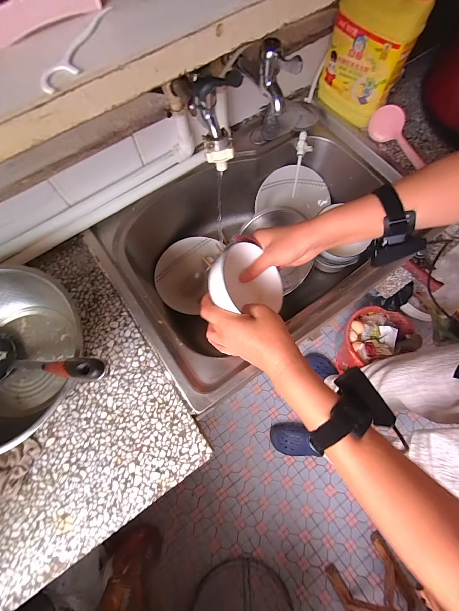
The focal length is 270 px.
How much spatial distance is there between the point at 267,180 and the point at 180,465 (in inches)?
23.34

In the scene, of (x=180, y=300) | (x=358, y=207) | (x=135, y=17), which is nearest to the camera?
(x=135, y=17)

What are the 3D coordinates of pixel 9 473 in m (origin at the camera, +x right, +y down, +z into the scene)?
(-0.304, 0.233, 0.365)

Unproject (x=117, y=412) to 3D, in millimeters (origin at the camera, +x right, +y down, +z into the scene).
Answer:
(-171, 164, 403)

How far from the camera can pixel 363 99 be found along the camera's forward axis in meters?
0.507

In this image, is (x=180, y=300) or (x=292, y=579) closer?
(x=180, y=300)

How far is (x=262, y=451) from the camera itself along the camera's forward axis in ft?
3.563

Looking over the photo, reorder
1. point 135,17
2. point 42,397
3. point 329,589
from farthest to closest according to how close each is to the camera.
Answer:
point 329,589 → point 42,397 → point 135,17

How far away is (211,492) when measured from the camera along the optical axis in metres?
1.034

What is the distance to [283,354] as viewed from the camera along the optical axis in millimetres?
308

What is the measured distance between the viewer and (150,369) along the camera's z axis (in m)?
0.423

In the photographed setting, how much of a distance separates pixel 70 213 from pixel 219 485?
3.516ft

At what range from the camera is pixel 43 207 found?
0.442 metres

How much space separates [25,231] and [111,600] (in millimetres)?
936

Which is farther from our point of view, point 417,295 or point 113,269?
point 417,295

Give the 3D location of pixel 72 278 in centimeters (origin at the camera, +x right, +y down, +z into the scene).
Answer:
(-27.5, -4.6, 46.8)

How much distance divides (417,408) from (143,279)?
0.746 m

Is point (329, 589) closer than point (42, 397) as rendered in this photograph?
No

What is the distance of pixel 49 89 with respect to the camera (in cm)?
14.4

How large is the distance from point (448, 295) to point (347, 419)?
1.054 metres

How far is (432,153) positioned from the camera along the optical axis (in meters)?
0.532

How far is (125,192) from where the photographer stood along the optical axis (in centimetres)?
49.6

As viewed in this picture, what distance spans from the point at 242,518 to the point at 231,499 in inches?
3.00
